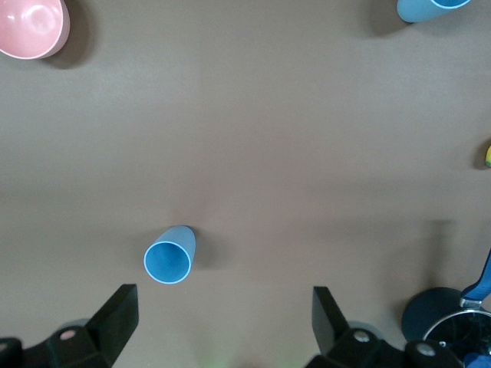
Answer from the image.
Compared with the fingertips, the cup located at <167, 260> sits off to the side by 13.4 cm left.
In the pointing direction, the distance still to close between the jaws and the cup located at <167, 260> is 37.5 cm.
